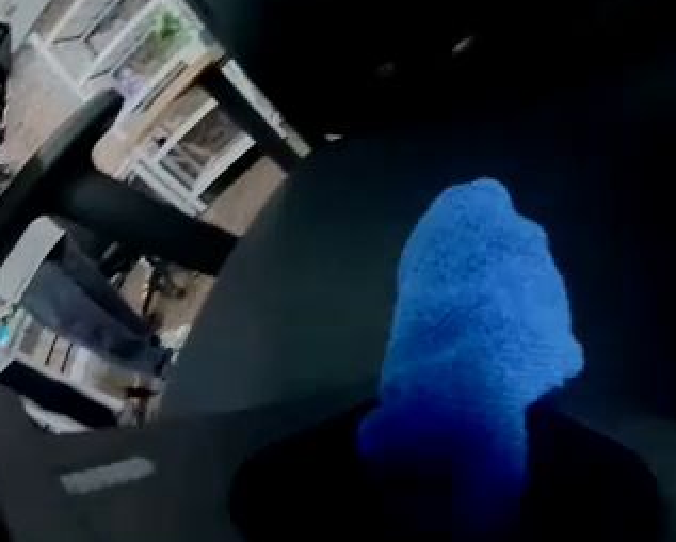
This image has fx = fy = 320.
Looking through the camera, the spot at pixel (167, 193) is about 270.8 centimetres away.
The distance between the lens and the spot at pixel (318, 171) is 35.7 centimetres.
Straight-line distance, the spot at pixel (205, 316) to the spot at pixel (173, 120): 306.3 centimetres.
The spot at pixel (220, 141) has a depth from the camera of 281.1 centimetres.
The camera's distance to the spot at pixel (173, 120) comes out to 273.1 centimetres.
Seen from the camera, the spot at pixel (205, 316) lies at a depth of 32.4 centimetres.
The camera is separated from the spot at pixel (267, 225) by 35.1 centimetres.
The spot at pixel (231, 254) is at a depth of 36.6 centimetres.
